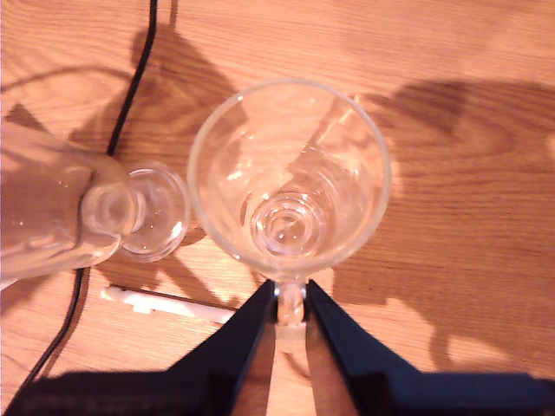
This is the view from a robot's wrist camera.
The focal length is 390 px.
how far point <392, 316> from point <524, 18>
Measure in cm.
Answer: 19.0 centimetres
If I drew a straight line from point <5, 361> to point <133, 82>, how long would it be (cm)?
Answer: 19.4 centimetres
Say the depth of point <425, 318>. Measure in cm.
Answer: 22.6 centimetres
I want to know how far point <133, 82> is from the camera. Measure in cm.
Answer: 24.6 centimetres
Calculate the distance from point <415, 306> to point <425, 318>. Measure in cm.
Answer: 0.8 centimetres
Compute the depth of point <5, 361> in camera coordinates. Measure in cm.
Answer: 24.9 centimetres
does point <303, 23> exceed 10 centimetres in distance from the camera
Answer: yes
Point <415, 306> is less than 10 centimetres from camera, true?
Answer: no
